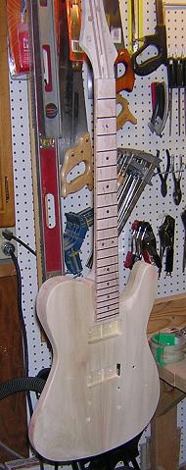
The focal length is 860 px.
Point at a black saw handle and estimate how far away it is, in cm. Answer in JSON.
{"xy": [153, 60], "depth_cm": 199.6}
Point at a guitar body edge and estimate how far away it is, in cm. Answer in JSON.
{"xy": [94, 368], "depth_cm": 173.3}
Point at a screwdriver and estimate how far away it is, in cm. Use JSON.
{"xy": [171, 85], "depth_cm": 204.7}
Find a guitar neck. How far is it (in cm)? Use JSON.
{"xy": [106, 199], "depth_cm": 168.8}
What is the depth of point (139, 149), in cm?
207.8
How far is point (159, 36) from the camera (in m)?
1.99
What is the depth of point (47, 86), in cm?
180.0
